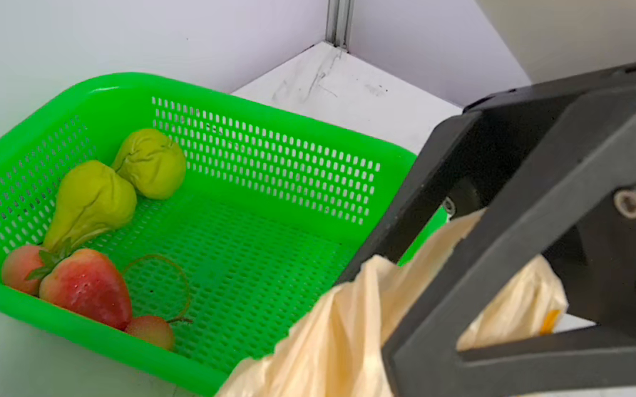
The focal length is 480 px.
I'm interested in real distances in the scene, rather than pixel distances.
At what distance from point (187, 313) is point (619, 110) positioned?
378 mm

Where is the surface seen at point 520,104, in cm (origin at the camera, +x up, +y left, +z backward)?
(2.6, -5.9, -14.1)

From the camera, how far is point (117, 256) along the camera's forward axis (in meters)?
0.449

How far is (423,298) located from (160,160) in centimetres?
41.1

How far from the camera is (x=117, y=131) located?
1.636 ft

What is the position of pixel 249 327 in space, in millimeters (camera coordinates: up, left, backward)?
(-104, 60, -415)

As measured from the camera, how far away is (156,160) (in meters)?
0.469

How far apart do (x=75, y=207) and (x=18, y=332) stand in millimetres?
106

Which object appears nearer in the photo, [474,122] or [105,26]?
[474,122]

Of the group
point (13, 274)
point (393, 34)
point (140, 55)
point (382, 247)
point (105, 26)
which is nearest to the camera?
point (382, 247)

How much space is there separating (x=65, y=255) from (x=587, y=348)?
1.345 ft

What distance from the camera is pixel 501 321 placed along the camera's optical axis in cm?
12.0

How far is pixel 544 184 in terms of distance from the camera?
0.105 metres

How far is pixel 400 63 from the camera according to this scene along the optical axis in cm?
77.6

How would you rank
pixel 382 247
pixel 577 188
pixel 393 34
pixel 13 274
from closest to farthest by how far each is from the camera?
pixel 577 188
pixel 382 247
pixel 13 274
pixel 393 34

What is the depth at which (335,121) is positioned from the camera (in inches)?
25.10

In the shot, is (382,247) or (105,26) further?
(105,26)

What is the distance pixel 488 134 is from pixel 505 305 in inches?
2.21

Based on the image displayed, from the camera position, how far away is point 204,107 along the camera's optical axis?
484mm

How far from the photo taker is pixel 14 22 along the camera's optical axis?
0.419m

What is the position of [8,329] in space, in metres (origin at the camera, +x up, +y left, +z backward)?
(-0.102, 0.258, -0.398)

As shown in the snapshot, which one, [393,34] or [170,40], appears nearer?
[170,40]

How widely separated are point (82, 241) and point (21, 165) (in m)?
0.080
